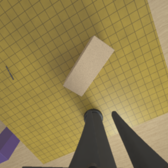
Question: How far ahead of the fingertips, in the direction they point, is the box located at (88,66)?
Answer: 0.244 m

